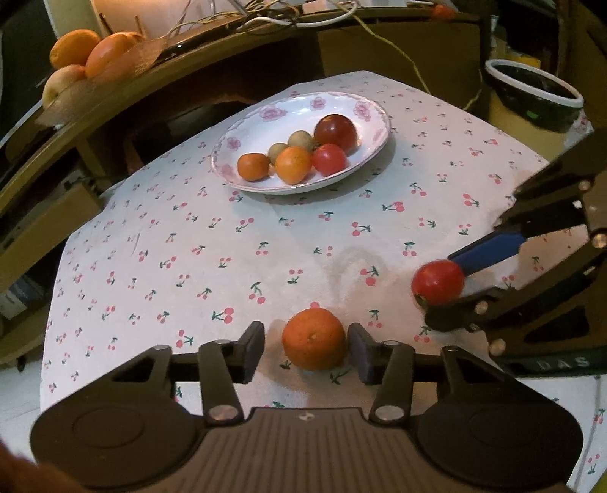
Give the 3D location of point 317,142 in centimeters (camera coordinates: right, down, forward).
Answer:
(1.1, -11.1, 24.4)

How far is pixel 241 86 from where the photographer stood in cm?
40.6

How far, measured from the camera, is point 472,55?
0.439 m

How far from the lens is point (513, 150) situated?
8.83 inches

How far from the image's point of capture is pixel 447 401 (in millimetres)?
58

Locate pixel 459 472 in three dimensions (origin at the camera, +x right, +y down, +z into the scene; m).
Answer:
(0.028, 0.038, 0.035)

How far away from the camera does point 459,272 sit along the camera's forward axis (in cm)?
14.9

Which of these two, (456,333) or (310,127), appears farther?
(310,127)

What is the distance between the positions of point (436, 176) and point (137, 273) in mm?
291

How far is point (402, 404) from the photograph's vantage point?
0.061m

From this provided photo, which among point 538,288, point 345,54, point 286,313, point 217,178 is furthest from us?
point 345,54

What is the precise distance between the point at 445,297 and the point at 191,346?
169 millimetres

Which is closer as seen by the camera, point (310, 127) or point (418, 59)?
point (310, 127)

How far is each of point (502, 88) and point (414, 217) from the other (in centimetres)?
50.8

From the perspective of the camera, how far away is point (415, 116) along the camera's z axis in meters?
0.289

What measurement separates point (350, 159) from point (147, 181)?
27.6 centimetres

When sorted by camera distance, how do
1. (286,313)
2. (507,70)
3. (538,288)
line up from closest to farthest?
1. (538,288)
2. (286,313)
3. (507,70)

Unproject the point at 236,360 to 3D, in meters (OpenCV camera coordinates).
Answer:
(-0.027, 0.038, 0.103)

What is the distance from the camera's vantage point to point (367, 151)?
247 millimetres

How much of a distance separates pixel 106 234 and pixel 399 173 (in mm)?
339

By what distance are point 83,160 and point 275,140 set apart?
31.3 cm

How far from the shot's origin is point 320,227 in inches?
8.74

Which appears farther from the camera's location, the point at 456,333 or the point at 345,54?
the point at 345,54
